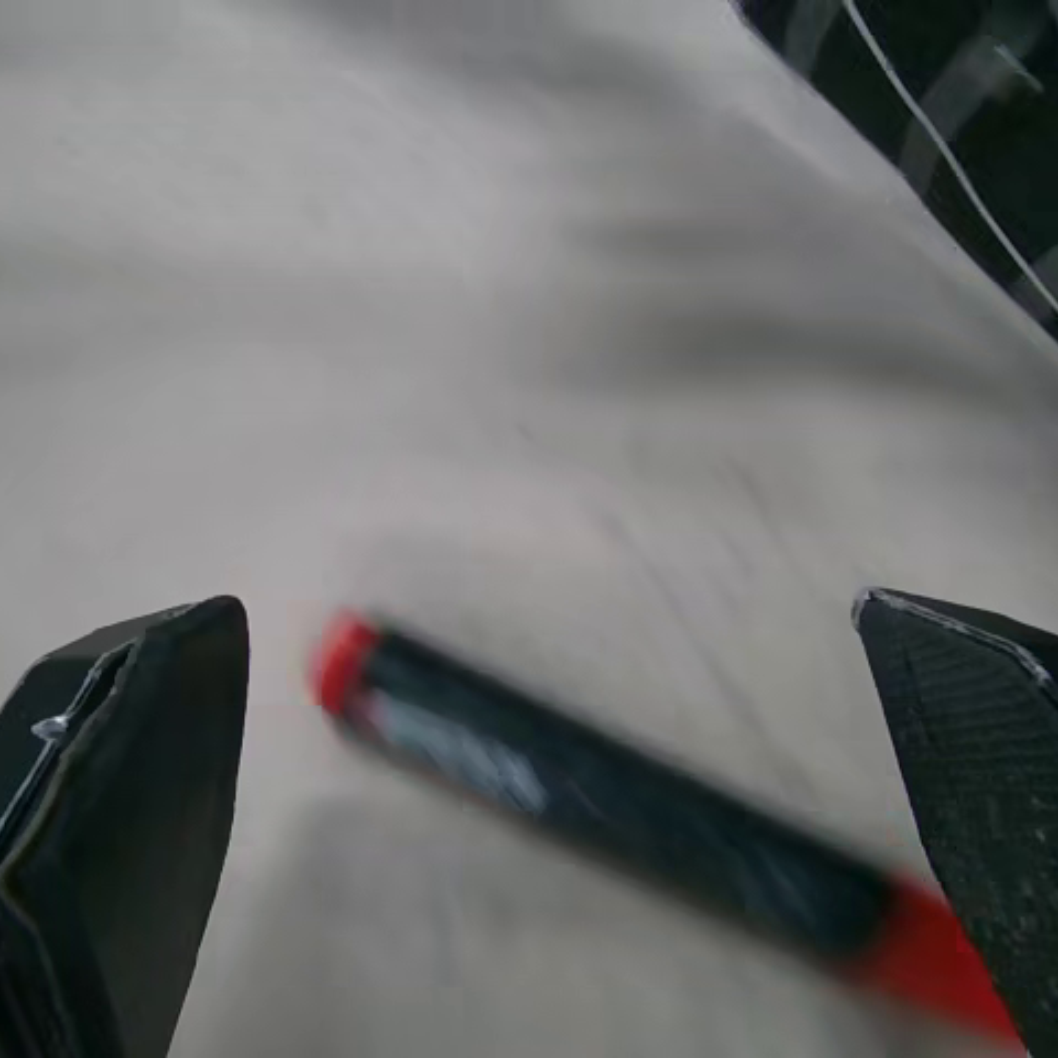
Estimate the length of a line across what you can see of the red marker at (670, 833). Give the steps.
Real size ≈ 1.6 cm
Edge pixels: (648, 880), (697, 779)
Apparent size = √((697 - 648)² + (880 - 779)²) = 112 px
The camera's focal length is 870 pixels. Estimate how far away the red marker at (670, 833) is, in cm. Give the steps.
Distance from the camera = focal length · real size / apparent size = 870 · 1.6 / 112 = 12.4 cm
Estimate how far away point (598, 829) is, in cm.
12.4
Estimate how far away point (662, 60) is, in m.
0.247
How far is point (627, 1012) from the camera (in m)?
0.120
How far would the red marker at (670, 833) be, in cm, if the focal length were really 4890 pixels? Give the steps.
Distance from the camera = focal length · real size / apparent size = 4890 · 1.6 / 112 = 69.9 cm
